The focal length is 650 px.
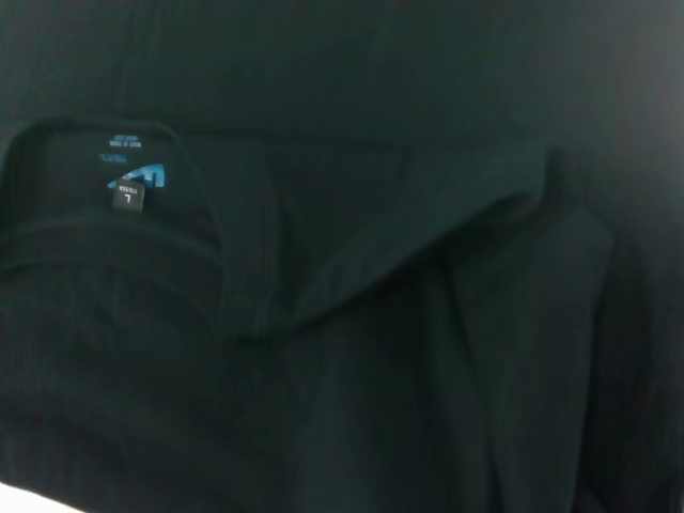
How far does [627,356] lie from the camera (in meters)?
0.212

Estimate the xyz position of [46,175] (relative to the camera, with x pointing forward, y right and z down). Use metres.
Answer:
(0.341, -0.158, -0.043)

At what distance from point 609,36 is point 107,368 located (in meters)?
0.244

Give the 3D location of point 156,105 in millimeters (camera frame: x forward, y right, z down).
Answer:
(322, -95, -76)

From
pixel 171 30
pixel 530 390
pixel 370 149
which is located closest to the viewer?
pixel 530 390

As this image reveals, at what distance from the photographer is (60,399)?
293 millimetres

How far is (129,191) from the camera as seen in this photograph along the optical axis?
0.313 meters

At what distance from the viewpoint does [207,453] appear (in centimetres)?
25.5

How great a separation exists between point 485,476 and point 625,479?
0.043 m

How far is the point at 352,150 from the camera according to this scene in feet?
0.881

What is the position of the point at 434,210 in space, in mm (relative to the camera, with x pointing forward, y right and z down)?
(244, 32, -18)

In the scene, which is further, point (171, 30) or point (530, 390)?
point (171, 30)

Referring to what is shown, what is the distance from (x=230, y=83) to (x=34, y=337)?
152mm

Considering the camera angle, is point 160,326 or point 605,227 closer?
point 605,227

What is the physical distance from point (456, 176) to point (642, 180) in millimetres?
63

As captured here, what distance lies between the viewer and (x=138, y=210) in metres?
0.308

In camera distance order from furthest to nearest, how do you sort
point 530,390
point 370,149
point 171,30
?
point 171,30 > point 370,149 > point 530,390

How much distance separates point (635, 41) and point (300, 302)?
15.6 cm

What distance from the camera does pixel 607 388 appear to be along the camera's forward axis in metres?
0.213

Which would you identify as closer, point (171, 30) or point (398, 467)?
point (398, 467)

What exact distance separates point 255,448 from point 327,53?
17.0cm

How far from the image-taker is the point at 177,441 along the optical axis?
26.2cm

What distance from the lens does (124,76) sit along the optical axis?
0.338 metres
